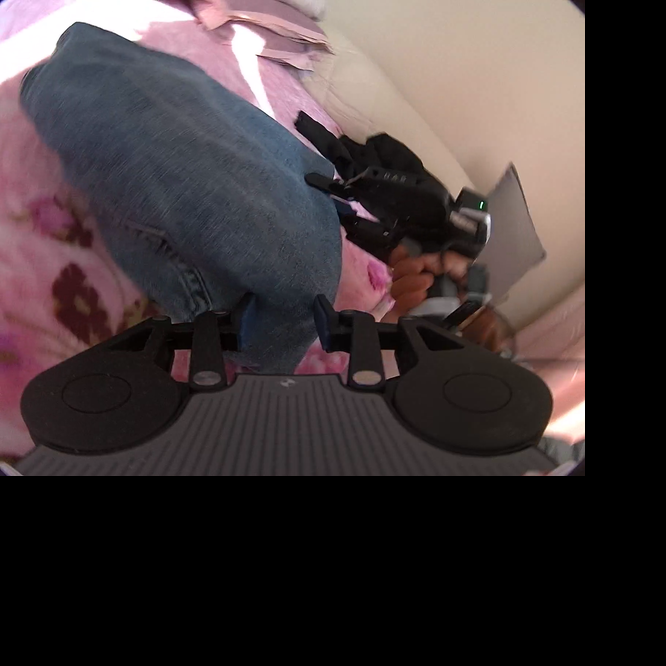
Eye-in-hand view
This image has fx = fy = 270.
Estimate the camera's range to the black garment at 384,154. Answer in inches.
Roughly 21.9 in.
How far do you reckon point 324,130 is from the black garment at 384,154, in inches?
approx 5.8 in
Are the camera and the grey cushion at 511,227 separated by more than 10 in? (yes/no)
Yes
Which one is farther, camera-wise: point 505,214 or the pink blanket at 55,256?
I'd go with point 505,214.
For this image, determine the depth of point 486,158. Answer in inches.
Point 486,158 sits about 30.8 in away.
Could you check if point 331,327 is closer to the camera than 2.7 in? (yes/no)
No
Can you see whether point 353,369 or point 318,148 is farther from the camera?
Point 318,148 is deeper.
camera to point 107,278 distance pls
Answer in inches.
5.2 in, roughly.
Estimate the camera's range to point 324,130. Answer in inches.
About 23.2 in from the camera.
